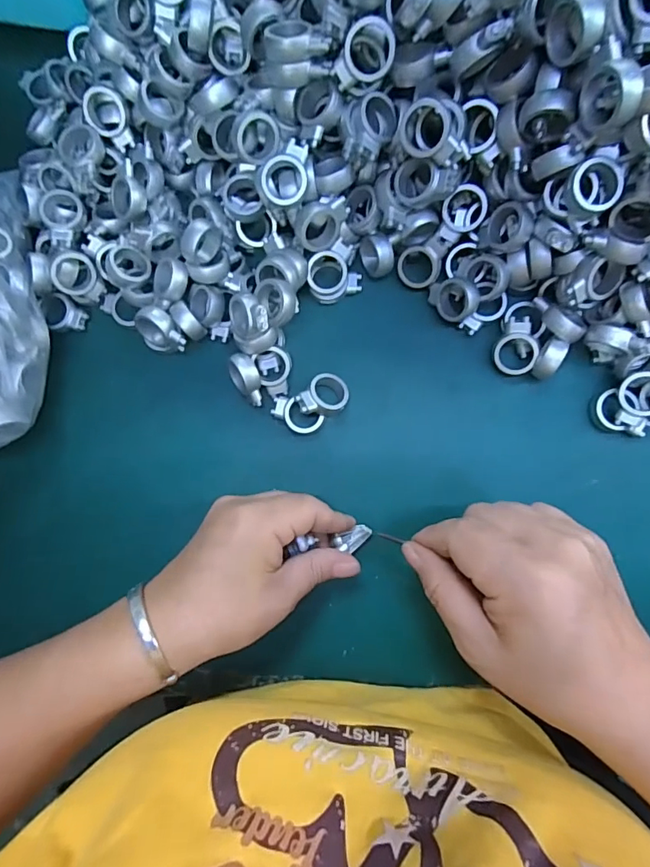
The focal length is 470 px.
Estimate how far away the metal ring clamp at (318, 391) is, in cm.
29.2
